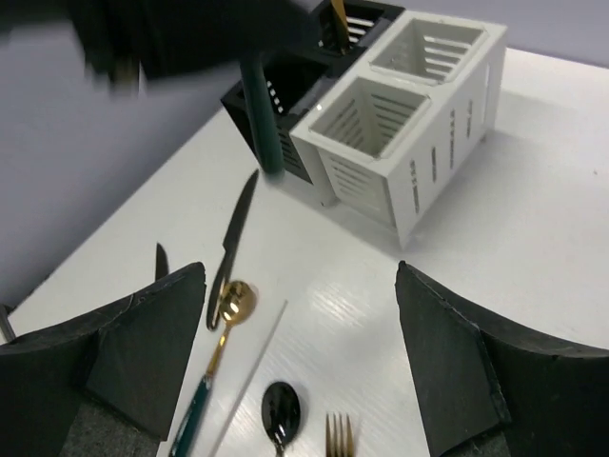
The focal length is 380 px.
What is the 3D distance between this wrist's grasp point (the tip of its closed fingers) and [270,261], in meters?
0.285

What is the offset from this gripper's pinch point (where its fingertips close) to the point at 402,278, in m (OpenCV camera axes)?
(0.038, 0.000, -0.013)

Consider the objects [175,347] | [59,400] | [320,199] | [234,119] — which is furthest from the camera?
[320,199]

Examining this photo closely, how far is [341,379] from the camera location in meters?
0.343

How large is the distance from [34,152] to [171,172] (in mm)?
171

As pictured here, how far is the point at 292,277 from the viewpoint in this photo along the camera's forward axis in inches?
16.19

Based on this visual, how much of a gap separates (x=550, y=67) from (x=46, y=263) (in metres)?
0.745

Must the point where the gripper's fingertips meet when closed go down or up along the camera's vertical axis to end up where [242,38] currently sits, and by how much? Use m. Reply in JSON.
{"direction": "up", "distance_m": 0.103}

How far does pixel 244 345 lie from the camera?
0.388 metres

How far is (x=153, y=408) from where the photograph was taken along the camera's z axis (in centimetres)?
10.2

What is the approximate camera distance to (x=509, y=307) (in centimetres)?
33.2

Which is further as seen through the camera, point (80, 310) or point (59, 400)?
point (80, 310)

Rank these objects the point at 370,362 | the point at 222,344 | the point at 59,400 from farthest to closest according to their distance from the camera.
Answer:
the point at 222,344 → the point at 370,362 → the point at 59,400

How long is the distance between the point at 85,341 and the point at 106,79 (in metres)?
0.105

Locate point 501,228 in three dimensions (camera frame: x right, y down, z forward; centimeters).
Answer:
(18.9, 0.2, 37.0)

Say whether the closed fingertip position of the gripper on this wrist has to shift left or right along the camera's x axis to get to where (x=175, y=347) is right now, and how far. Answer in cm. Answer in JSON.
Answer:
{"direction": "left", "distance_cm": 3.8}

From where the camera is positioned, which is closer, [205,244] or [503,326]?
[503,326]

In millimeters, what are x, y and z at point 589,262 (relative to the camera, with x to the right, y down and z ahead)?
(249, 32, 331)

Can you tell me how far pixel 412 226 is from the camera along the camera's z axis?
1.224 ft

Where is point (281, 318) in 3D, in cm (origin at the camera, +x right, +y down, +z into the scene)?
(-3.2, 9.6, 39.1)

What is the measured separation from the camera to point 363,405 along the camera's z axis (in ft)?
1.074

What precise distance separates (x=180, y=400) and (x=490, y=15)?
23.11 inches

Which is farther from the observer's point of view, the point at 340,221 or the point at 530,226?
the point at 340,221

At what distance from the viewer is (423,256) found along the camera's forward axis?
38.0cm

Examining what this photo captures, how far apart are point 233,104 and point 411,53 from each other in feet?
0.636

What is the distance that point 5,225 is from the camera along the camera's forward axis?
0.497 meters

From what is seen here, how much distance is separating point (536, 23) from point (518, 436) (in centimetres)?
53.2
